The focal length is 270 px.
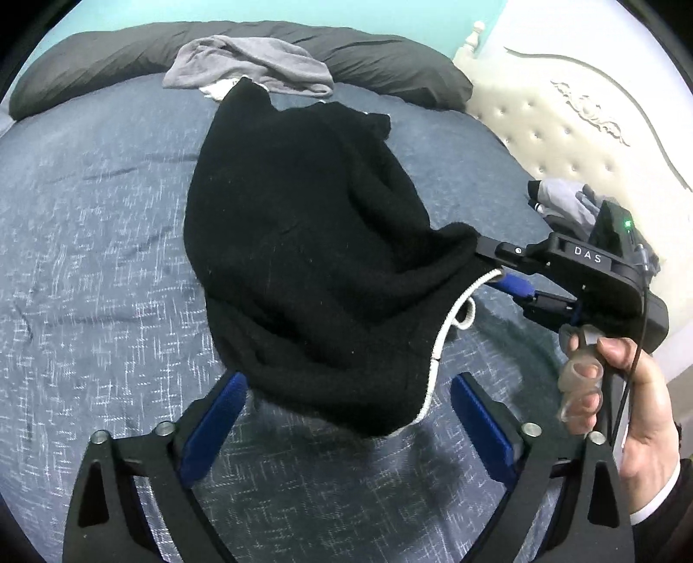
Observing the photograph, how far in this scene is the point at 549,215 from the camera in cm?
49.9

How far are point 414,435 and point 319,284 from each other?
118mm

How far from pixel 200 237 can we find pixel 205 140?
0.194 m

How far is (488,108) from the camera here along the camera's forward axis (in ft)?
2.676

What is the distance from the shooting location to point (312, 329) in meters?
0.155

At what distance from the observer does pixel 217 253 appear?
0.532 ft

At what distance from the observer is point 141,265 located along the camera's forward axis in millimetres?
155

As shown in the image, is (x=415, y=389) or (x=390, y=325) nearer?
(x=415, y=389)

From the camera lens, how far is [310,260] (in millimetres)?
167

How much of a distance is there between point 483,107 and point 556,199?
0.711 m

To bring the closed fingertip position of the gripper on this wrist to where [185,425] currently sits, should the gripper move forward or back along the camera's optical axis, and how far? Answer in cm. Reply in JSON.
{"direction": "back", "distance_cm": 6.5}

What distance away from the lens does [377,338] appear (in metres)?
0.163

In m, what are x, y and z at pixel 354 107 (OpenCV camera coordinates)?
(0.017, -0.468, 0.549)

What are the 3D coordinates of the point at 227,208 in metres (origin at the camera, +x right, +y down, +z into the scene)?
(-0.090, -0.064, 0.177)

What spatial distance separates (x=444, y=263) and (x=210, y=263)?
0.166 metres

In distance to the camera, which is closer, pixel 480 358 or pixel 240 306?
pixel 240 306

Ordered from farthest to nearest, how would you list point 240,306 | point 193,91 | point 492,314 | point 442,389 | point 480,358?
point 193,91 > point 492,314 > point 480,358 > point 442,389 > point 240,306

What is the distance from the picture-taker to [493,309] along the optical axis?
269 millimetres

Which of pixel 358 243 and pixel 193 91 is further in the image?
pixel 193 91

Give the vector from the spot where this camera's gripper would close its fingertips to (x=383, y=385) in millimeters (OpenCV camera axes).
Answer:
(20, 15, 8)

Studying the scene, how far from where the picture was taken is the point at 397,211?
20.3cm

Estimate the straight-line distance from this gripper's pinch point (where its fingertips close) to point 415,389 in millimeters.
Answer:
42

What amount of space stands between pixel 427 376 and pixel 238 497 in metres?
0.130

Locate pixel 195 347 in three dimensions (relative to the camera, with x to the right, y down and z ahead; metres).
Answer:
(-0.097, 0.034, 0.147)

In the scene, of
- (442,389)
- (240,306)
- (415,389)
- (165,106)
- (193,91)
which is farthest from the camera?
(193,91)

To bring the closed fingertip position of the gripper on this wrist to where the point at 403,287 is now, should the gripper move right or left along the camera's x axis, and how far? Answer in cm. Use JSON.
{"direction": "right", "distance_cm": 3.7}

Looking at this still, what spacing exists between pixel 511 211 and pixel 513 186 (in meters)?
0.204
